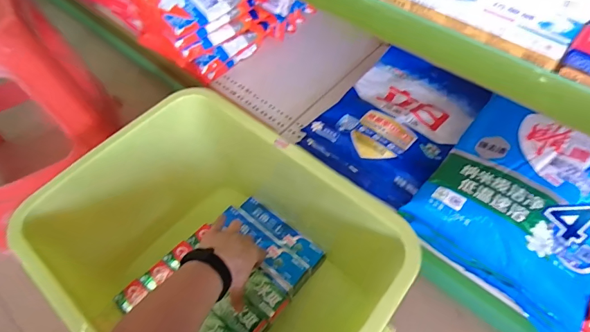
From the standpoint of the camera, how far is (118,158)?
2.169ft

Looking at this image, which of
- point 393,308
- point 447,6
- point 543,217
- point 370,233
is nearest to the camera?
point 447,6

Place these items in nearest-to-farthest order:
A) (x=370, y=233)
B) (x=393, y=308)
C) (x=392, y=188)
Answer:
(x=393, y=308) < (x=392, y=188) < (x=370, y=233)

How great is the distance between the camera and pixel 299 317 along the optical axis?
746 mm

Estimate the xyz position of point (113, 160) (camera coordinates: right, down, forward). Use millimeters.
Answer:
(-297, -10, 658)

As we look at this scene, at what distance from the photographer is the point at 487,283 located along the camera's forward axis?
58.9 centimetres

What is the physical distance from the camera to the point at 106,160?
0.648 m

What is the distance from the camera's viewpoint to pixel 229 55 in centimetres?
88.1

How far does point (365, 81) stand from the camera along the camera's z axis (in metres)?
0.797

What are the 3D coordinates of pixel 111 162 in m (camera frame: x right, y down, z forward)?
(-0.300, -0.006, 0.658)

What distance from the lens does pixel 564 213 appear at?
0.542 meters

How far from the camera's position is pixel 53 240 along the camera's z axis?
2.211ft

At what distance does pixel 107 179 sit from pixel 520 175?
0.654 m

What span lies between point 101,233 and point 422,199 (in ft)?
1.869

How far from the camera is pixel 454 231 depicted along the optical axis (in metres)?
0.563

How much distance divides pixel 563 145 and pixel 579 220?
0.377ft

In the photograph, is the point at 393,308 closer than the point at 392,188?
Yes

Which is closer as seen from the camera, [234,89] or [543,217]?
[543,217]

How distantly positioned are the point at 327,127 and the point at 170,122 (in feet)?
0.910

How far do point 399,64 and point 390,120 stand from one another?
0.172 m

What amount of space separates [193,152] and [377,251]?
40.0cm

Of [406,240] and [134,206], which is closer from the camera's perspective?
[406,240]

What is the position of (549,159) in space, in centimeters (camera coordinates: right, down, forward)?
(37.9, -0.9, 56.9)
